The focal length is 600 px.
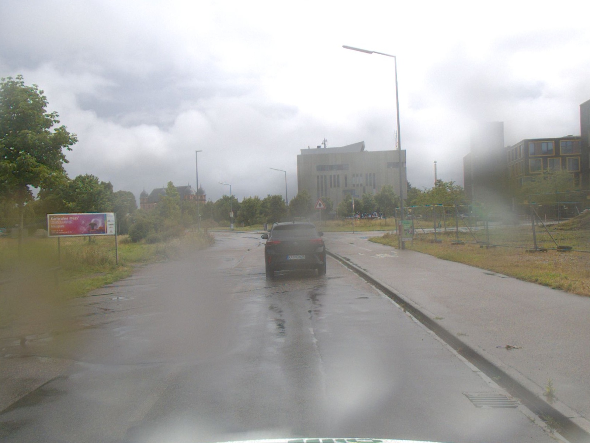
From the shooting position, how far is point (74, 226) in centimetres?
2232

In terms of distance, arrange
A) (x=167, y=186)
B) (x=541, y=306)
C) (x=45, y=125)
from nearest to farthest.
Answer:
(x=541, y=306), (x=45, y=125), (x=167, y=186)

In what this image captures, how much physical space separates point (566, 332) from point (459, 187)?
74.1 metres

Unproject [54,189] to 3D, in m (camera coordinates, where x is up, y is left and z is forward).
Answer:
(1.23, 9.62, 23.94)

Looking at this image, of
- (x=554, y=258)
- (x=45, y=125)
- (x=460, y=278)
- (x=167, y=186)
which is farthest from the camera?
(x=167, y=186)

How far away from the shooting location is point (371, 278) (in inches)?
619

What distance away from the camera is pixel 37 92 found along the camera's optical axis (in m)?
23.3

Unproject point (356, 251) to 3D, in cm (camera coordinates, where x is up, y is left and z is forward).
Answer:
(-128, -272, 2646)

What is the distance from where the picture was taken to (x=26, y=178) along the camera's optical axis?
2205 cm

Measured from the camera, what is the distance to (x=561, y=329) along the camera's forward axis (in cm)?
748

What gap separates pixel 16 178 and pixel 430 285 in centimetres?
1724

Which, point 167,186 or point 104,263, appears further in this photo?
point 167,186

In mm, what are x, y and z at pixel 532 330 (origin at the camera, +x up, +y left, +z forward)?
(-1330, -3041, 7597)

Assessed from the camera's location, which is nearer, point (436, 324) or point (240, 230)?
point (436, 324)

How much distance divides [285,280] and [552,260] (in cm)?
774

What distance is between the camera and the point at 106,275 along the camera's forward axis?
2029 centimetres

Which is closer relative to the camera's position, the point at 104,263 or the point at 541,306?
the point at 541,306

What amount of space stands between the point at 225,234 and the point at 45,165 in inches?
417

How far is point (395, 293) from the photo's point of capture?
40.5ft

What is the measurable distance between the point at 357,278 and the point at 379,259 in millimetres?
5724

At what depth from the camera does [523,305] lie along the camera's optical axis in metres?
9.64

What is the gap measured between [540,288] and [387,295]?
2926 mm

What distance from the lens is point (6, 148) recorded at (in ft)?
73.4
